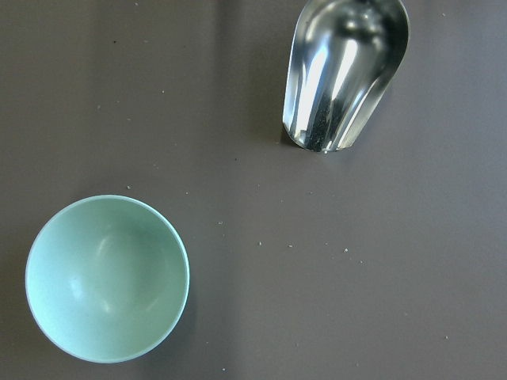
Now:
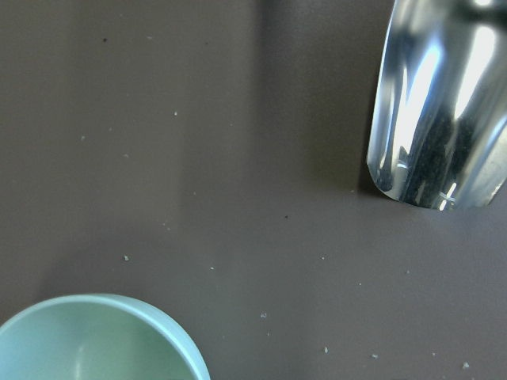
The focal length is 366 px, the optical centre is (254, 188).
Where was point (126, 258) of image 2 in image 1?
[128, 187]
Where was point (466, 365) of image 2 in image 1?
[346, 250]
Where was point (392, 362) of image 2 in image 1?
[301, 250]
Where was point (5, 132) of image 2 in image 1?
[42, 103]
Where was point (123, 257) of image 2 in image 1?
[127, 187]
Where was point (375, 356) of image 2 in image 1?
[290, 246]
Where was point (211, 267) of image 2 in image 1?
[186, 192]
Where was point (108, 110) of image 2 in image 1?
[116, 89]
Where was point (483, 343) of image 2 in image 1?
[356, 236]
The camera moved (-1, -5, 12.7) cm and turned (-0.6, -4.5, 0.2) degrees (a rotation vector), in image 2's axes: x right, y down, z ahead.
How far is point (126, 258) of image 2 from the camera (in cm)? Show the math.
Same point in image 1: (128, 187)
Lens distortion: small
Without the rotation = (128, 187) rotated by (0.6, 4.5, -0.2) degrees = (159, 184)
Disparity in y = 184 - 258 = -74 px
Pixels from centre = 184 - 188 = -4 px
Depth = (focal length * move down - pixels from centre * move ahead) / disparity = (366 * (-5) - (-4) * 12.7) / (-74) = (-1830 - (-50.8)) / (-74) = -1779.2 / (-74) = 24.0 cm
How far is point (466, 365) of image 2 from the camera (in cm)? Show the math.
Same point in image 1: (346, 250)
Lens distortion: small
Without the rotation = (346, 250) rotated by (0.6, 4.5, -0.2) degrees = (377, 247)
Disparity in y = 247 - 365 = -118 px
Pixels from centre = 247 - 188 = 59 px
Depth = (focal length * move down - pixels from centre * move ahead) / disparity = (366 * (-5) - 59 * 12.7) / (-118) = (-1830 - 749.3) / (-118) = -2579.3 / (-118) = 21.9 cm
